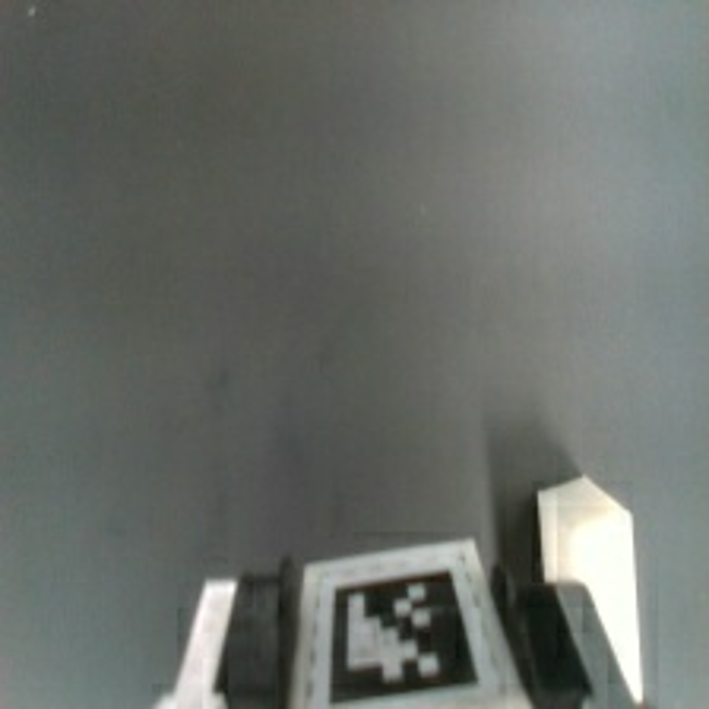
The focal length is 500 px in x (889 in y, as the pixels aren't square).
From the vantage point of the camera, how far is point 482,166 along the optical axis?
7.65 inches

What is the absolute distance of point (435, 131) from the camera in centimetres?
19.2

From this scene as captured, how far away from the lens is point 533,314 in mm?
199

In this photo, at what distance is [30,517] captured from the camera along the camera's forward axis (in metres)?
0.18

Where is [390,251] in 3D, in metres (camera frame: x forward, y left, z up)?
(0.193, -0.012, 0.021)

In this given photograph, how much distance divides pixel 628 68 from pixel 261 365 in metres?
0.16

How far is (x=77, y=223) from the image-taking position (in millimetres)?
181

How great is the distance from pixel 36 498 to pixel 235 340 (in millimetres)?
80

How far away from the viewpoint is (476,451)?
0.20 m

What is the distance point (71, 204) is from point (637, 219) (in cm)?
21.6

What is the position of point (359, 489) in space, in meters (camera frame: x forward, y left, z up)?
(0.197, 0.000, -0.031)

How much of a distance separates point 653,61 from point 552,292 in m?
0.07

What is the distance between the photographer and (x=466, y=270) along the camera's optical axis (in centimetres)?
19.6

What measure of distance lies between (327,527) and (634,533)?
5.03 inches

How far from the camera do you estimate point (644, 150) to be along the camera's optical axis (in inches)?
7.88

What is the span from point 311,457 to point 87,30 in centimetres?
11.8

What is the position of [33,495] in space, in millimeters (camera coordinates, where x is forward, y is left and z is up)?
(185, 120, -30)

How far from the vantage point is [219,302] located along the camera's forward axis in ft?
0.61
